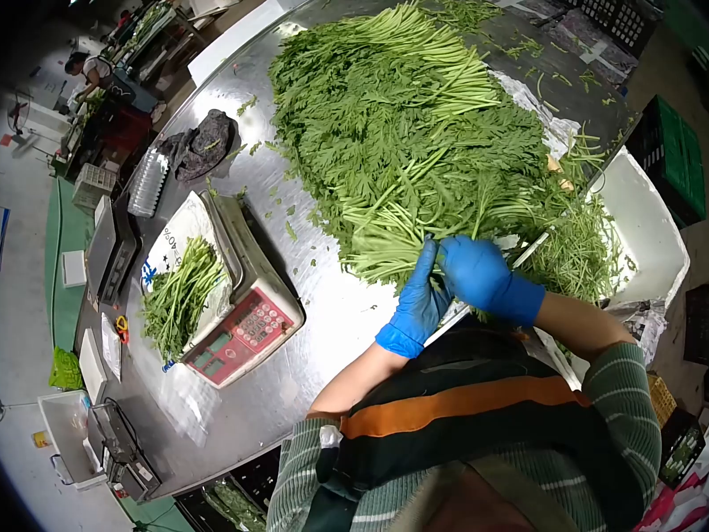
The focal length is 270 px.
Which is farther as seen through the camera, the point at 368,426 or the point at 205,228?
the point at 205,228

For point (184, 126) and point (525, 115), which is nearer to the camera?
point (525, 115)

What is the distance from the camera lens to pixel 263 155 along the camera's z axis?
23.69 inches

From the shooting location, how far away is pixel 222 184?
0.631m

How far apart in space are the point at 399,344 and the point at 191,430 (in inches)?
28.12

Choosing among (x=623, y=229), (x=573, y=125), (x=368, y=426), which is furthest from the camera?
(x=623, y=229)

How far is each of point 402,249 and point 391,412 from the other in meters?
0.202

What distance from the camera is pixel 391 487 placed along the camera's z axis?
157 millimetres

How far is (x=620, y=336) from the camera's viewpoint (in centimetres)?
19.7

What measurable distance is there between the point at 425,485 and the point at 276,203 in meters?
0.569

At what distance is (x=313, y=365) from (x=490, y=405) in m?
0.384

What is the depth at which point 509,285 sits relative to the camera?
27.8cm

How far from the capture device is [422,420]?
20.6 cm

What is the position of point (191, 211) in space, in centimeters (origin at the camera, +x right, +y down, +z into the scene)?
(-34.8, -11.7, 49.6)

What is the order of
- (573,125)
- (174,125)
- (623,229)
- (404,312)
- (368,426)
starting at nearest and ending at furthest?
(368,426) < (404,312) < (573,125) < (623,229) < (174,125)

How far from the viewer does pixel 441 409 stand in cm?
20.4

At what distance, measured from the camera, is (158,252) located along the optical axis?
0.528 meters

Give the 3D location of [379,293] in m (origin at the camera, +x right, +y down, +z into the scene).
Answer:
(0.044, 0.049, 0.484)

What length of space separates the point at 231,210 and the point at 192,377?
460 millimetres

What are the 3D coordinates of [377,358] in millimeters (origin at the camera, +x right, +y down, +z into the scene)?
(30, 123, 346)

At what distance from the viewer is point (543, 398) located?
0.164 m

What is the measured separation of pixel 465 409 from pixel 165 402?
879 millimetres

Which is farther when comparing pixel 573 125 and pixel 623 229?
pixel 623 229
